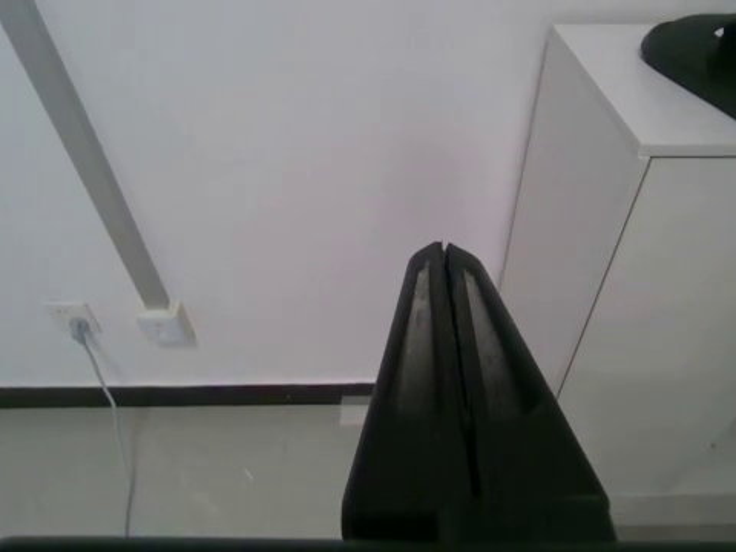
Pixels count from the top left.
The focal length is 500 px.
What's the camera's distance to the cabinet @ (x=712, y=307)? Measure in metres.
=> 0.494
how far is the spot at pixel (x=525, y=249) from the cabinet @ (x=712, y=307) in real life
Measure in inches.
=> 10.9
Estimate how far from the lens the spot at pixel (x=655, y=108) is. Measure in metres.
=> 0.420
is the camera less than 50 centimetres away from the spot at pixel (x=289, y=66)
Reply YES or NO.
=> NO
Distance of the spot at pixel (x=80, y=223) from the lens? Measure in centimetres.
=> 82.5
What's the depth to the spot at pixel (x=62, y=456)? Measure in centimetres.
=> 110.0
